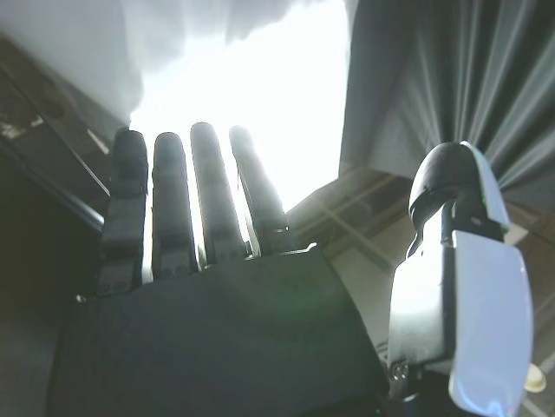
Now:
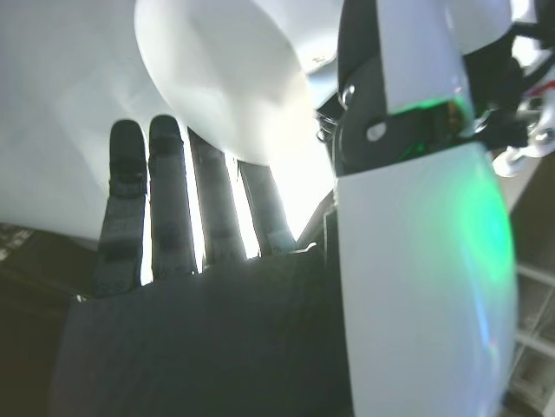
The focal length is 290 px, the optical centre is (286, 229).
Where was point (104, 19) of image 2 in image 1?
out of view
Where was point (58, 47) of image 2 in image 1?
out of view
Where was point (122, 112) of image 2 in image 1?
[202, 28]
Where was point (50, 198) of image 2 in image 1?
[108, 73]
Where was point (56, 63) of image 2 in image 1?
out of view
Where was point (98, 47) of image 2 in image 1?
out of view
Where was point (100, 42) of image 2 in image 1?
out of view
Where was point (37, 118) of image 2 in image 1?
out of view
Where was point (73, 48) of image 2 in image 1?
out of view
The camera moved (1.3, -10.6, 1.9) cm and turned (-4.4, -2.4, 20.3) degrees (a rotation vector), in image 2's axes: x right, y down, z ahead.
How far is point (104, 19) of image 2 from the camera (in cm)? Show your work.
Match in image 1: out of view, so can't triangulate
Depth ≈ 31.6 cm
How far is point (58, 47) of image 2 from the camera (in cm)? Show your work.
Match in image 1: out of view, so can't triangulate
Depth ≈ 30.3 cm
